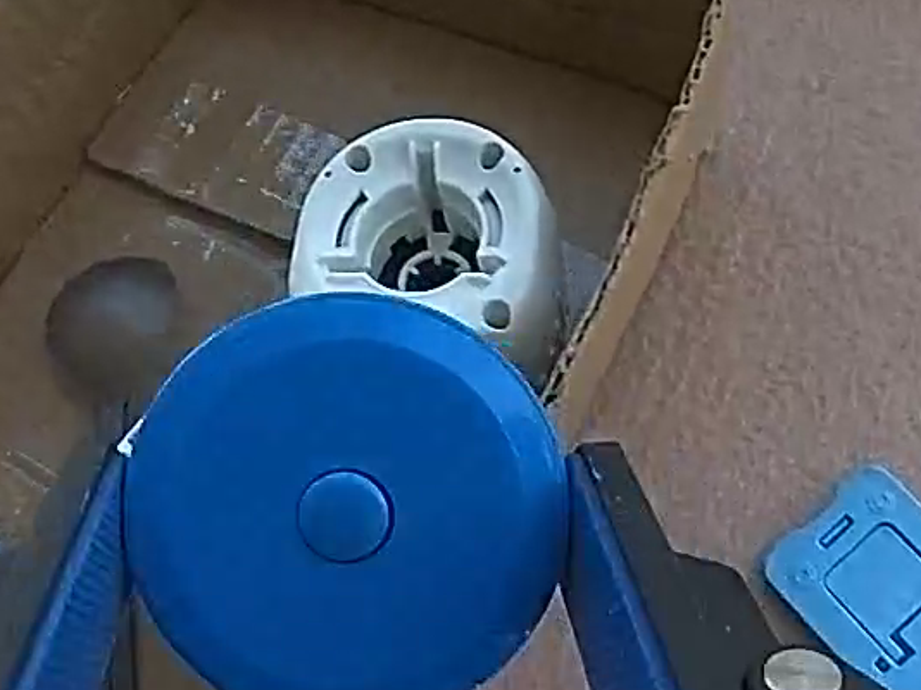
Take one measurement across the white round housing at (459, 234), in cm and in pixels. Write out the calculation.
Real span ≈ 5.4 cm
Edges: (311, 184), (561, 269)
Span in the image = sqrt((561 - 311)^2 + (269 - 184)^2) = 264 px
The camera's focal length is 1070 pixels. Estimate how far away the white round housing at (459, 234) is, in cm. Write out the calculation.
Distance = focal length * real span / span in the image = 1070 * 5.4 / 264 = 21.9 cm
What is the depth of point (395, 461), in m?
0.110
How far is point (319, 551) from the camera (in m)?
0.108
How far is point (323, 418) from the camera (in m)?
0.111
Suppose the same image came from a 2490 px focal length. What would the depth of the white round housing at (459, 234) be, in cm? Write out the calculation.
Distance = focal length * real span / span in the image = 2490 * 5.4 / 264 = 50.9 cm
